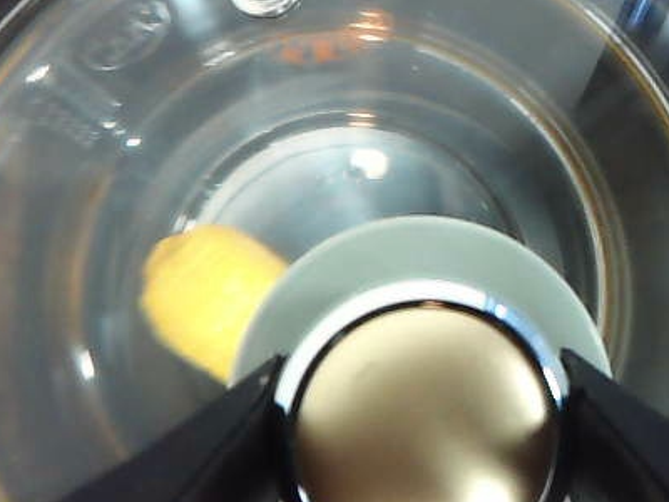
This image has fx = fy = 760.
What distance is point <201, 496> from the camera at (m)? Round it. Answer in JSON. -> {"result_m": 0.09}
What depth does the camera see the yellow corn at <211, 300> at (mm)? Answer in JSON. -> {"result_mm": 243}
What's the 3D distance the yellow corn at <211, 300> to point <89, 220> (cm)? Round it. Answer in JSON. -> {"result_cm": 4}
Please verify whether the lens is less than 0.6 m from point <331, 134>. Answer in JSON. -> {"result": true}
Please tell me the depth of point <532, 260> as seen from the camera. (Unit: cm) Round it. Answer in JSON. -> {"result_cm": 13}
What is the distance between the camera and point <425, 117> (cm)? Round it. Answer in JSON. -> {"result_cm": 27}
